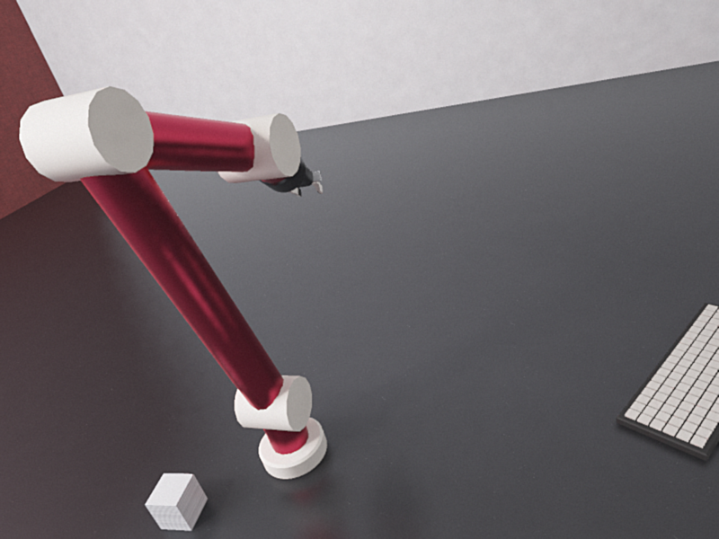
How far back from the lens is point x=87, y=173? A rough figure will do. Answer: I'd say 583mm.
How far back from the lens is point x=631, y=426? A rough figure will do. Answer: Its depth is about 849mm.
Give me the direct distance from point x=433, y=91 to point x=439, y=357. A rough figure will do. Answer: ~1991mm
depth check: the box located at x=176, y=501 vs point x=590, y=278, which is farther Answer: Point x=590, y=278 lies farther out.
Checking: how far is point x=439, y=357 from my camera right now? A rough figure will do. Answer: Estimated at 1113mm.
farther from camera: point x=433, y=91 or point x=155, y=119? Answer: point x=433, y=91
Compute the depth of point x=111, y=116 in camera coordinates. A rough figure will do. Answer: 563mm, roughly.
